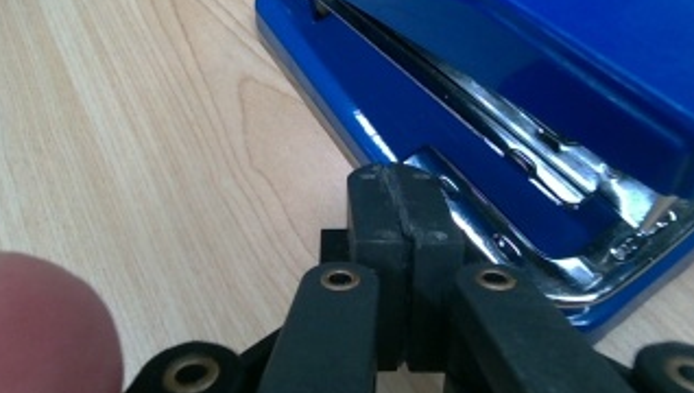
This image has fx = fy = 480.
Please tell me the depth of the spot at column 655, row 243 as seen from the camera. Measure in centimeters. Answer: Approx. 9.0 cm
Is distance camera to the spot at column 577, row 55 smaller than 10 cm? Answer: Yes
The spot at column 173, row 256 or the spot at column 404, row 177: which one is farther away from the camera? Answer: The spot at column 173, row 256
